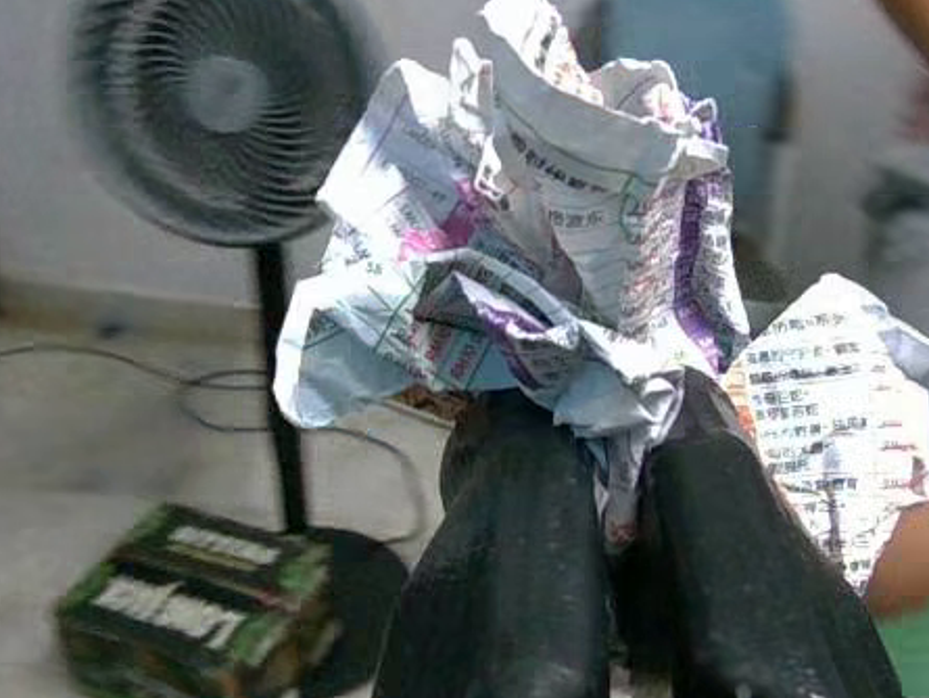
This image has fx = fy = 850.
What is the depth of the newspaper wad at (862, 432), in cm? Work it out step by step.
Real span ≈ 2.9 cm
Edge pixels: (763, 332), (928, 498)
Apparent span = √((928 − 763)² + (498 − 332)²) = 234 px
Distance = focal length × real span ÷ apparent span = 850 × 2.9 ÷ 234 = 10.5 cm
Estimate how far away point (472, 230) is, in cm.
8.6
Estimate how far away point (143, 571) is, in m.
0.939
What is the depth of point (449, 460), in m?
0.081
